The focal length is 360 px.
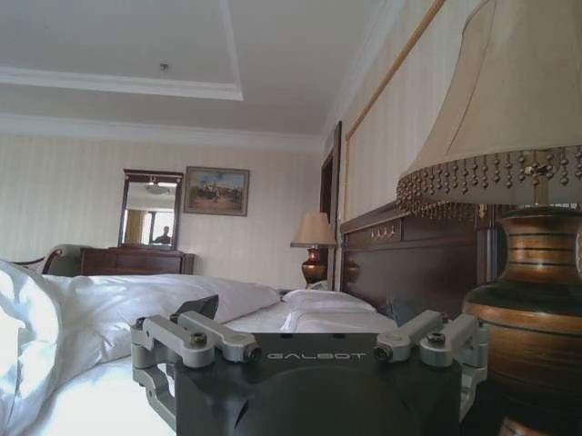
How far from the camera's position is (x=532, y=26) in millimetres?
465

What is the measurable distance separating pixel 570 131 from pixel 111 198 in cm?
482.5

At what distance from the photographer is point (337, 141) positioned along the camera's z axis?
351.8 cm

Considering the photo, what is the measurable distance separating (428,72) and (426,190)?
44.33 inches

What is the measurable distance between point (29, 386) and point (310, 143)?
4.243 m

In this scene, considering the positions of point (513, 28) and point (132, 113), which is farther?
point (132, 113)

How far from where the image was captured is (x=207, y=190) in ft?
14.946

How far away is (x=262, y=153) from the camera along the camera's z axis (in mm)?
4641

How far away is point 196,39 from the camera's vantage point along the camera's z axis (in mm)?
2895

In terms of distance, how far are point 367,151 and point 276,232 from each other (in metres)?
2.307

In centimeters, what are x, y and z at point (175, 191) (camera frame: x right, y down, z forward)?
(-141.0, -37.1, 449.5)

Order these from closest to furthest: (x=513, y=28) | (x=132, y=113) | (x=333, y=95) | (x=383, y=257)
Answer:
(x=513, y=28)
(x=383, y=257)
(x=333, y=95)
(x=132, y=113)

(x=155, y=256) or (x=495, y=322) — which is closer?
(x=495, y=322)

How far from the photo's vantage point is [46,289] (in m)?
0.974

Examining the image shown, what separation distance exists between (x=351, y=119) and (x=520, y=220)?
2.652m

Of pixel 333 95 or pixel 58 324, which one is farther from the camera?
pixel 333 95

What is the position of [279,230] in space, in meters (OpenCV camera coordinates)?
(-0.089, 0.125, 4.550)

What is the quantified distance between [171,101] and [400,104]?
2.782 meters

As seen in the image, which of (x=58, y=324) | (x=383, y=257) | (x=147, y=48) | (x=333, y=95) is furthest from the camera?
(x=333, y=95)

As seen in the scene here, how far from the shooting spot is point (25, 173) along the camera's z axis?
446.4 cm

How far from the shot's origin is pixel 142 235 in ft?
14.519

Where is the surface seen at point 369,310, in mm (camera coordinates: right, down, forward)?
(421, 456, 1801)

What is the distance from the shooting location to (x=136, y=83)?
3620mm
